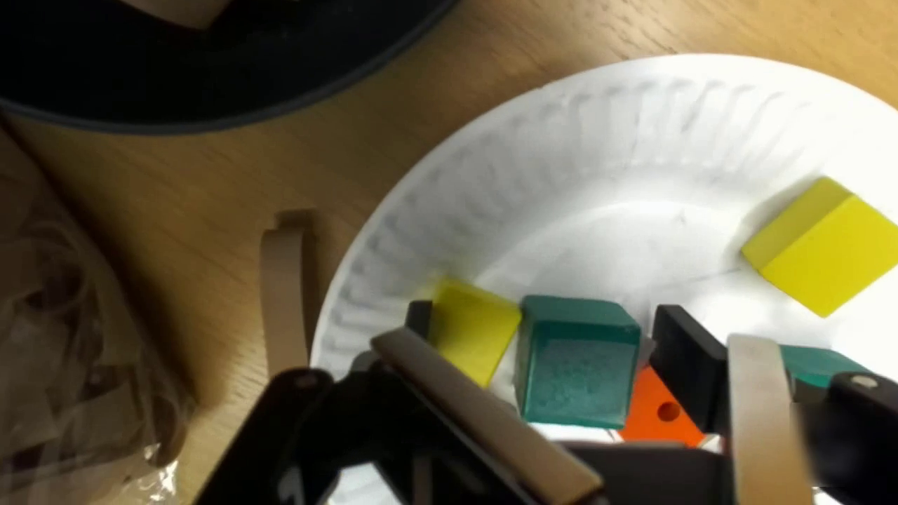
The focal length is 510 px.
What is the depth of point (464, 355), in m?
0.166
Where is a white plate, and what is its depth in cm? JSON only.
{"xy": [597, 195], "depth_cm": 16.4}
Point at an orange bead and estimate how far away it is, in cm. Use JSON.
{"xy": [659, 421], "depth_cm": 16.9}
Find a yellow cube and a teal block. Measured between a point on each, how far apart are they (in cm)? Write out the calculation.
Yellow cube: at (824, 250), depth ≈ 15.2 cm
Teal block: at (578, 341), depth ≈ 15.1 cm
Offset across the image ≈ 7.7 cm
Depth offset = 15.2 - 15.1 = 0.1 cm
Distance = sqrt(offset across the image^2 + depth offset^2) = sqrt(7.7^2 + 0.1^2) = 7.7 cm
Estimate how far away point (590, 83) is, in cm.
14.5
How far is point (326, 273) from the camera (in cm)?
17.3
